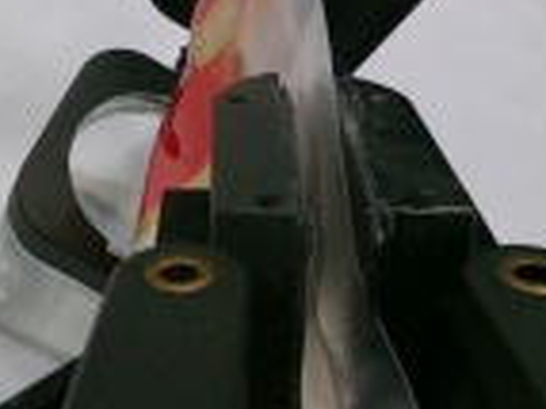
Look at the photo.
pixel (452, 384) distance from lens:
81 millimeters
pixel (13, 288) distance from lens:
277 millimeters
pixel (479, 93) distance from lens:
447 millimeters
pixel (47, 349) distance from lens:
294 millimeters
